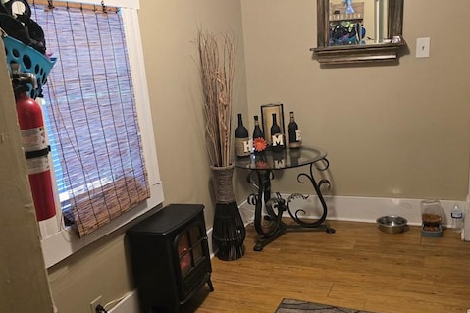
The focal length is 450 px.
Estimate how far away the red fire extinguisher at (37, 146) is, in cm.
115.1
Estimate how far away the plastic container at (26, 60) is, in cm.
122.6
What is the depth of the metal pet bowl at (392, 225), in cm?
330.5
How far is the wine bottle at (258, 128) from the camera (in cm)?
335.0
